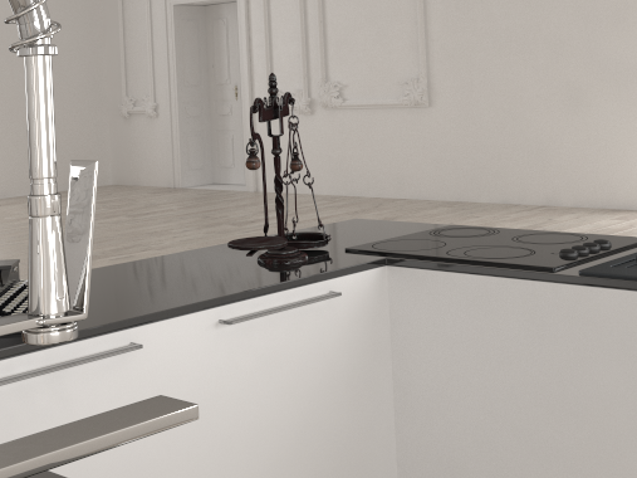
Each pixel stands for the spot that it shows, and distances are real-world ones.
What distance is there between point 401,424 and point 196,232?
7459mm

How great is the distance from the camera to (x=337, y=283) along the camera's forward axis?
275 cm

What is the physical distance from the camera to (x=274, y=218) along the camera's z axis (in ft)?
36.2

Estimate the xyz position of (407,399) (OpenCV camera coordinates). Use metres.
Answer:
(0.22, 0.40, 2.90)

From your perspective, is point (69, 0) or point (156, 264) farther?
point (69, 0)

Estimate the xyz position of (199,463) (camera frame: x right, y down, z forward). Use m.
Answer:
(-0.25, 0.47, 2.44)

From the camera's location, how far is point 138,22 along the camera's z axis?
1480 centimetres

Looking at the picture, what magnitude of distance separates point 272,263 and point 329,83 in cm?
997

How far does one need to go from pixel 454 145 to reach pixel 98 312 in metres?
9.60

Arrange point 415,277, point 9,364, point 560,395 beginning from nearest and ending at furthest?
point 9,364
point 560,395
point 415,277

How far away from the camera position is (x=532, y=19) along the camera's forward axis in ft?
35.6

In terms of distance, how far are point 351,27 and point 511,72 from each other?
7.00ft

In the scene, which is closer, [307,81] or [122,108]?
[307,81]

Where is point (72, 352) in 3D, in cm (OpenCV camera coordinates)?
(-47, 22, 217)

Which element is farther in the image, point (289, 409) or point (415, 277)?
point (415, 277)

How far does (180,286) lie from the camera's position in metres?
2.60

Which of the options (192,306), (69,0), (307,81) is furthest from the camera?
(69,0)

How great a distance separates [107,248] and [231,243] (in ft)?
22.8

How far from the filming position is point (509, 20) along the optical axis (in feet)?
36.1

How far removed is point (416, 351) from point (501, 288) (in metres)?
0.32

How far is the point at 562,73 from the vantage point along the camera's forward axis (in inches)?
423

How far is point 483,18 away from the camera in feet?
36.8

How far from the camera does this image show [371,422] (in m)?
2.87
